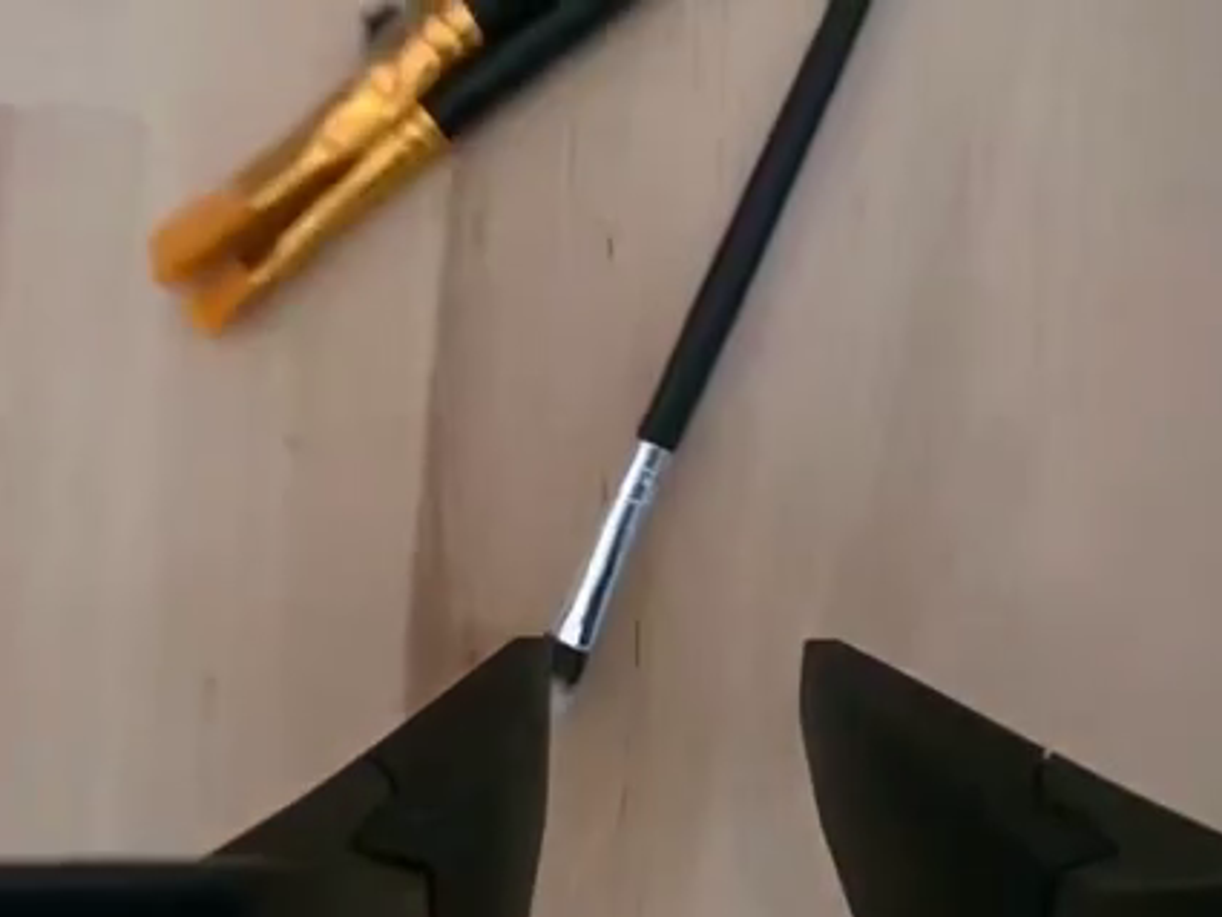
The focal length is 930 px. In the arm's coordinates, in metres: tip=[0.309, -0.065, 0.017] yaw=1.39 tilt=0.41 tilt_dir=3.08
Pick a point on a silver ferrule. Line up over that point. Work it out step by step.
Silver ferrule: pixel (593, 599)
Where the gripper would land: (676, 665)
Error right in the picture ≈ -0.012 m
Error up in the picture ≈ 0.010 m
Picture right, in the arm's axes = (cos(yaw), sin(yaw)) = (cos(1.39), sin(1.39)) = (0.180, 0.984)
Picture up, in the arm's axes = (-sin(yaw), cos(yaw)) = (-0.984, 0.180)
Move = error right * picture right + error up * picture up = -0.012 * (0.180, 0.984) + 0.010 * (-0.984, 0.180) = (-0.012, -0.010) m
New position = tip + move = (0.309, -0.065) + (-0.012, -0.010) = (0.297, -0.075) m
Length of the move = sqrt((-0.012)^2 + (-0.010)^2) = 0.016 m
Lined up to begin with (within 0.02 m)? 0.016 < 0.02, so yes
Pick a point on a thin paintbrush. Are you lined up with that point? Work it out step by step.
Thin paintbrush: pixel (823, 67)
Where the gripper would land: (676, 665)
Error right in the picture ≈ 0.023 m
Error up in the picture ≈ 0.087 m
Picture right, in the arm's axes = (cos(yaw), sin(yaw)) = (cos(1.39), sin(1.39)) = (0.180, 0.984)
Picture up, in the arm's axes = (-sin(yaw), cos(yaw)) = (-0.984, 0.180)
Move = error right * picture right + error up * picture up = 0.023 * (0.180, 0.984) + 0.087 * (-0.984, 0.180) = (-0.081, 0.038) m
New position = tip + move = (0.309, -0.065) + (-0.081, 0.038) = (0.228, -0.027) m
Length of the move = sqrt((-0.081)^2 + 0.038^2) = 0.089 m
Lined up (within 0.02 m)? 0.089 >= 0.02, so no
